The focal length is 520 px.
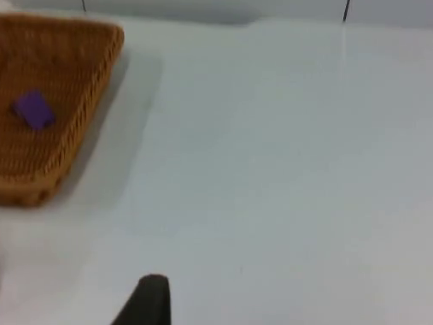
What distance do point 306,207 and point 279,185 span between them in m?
0.040

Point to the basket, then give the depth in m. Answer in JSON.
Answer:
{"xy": [7, 185], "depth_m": 0.491}

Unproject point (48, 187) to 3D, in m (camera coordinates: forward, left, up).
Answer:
(0.502, 0.163, -0.024)

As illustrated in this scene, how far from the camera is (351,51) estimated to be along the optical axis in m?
0.755

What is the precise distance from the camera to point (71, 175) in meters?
0.568

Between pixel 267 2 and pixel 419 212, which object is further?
pixel 267 2

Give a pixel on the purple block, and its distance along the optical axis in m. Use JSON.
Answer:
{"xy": [32, 109], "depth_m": 0.607}

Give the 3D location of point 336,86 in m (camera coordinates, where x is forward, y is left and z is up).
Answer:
(0.693, -0.157, 0.099)

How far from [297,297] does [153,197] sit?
181mm

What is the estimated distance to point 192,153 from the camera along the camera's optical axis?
1.961 ft

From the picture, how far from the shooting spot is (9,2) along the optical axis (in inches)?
33.35

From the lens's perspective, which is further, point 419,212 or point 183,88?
point 183,88

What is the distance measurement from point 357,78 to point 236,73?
159 mm

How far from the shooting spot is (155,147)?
603mm

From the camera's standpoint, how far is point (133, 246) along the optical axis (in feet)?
1.651

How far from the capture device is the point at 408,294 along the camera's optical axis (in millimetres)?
473

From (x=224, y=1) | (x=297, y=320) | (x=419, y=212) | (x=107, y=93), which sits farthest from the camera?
(x=224, y=1)

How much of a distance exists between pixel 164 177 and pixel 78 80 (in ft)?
0.690

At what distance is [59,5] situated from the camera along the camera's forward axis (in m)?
0.846
